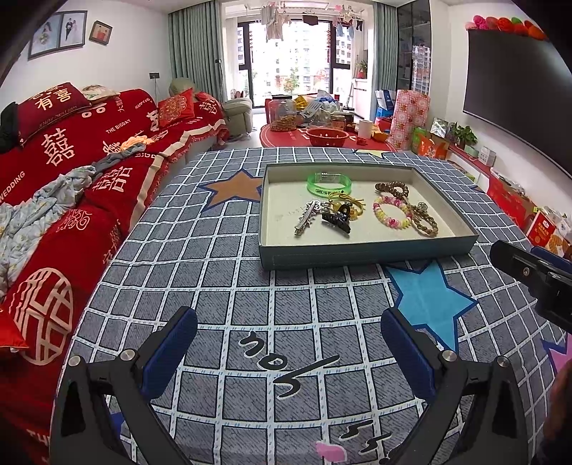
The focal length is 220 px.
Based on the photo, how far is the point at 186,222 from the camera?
30.8 centimetres

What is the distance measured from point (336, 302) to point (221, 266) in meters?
0.130

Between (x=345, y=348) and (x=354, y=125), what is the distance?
1.306 m

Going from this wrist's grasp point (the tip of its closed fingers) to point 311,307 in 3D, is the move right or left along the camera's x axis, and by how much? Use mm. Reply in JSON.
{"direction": "right", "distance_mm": 21}

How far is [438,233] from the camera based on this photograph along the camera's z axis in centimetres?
27.2

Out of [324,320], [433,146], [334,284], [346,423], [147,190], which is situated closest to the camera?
[346,423]

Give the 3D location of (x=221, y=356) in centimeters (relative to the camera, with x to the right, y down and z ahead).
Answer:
(-5.7, 9.4, 16.4)

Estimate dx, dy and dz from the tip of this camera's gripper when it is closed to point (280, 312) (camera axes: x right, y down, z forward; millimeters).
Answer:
(-8, 28, 66)

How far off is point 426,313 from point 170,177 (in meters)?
1.315

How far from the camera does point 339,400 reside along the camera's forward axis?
0.134 metres

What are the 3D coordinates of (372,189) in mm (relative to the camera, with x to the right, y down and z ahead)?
(147, -97, 359)

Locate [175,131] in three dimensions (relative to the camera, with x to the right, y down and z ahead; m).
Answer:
(-0.843, -0.843, 1.337)

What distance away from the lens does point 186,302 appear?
8.04 inches

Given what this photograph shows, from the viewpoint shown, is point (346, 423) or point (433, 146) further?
point (433, 146)

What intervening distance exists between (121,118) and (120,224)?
4.168 feet

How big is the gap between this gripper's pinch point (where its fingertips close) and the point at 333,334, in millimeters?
75

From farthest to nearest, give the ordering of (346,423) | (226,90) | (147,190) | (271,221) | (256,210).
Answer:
1. (226,90)
2. (147,190)
3. (256,210)
4. (271,221)
5. (346,423)

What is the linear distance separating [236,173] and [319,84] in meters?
4.676

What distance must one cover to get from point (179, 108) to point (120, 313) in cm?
219.9

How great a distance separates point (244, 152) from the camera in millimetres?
522

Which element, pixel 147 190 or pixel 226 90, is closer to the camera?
pixel 147 190

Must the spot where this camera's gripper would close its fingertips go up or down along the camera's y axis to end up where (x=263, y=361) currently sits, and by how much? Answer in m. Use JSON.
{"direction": "down", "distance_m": 0.060}

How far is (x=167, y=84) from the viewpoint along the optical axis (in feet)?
7.118

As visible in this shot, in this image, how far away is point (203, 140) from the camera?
1.683 metres

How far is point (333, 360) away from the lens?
0.160m

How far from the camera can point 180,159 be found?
3.960 feet

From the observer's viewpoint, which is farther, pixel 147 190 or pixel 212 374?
pixel 147 190
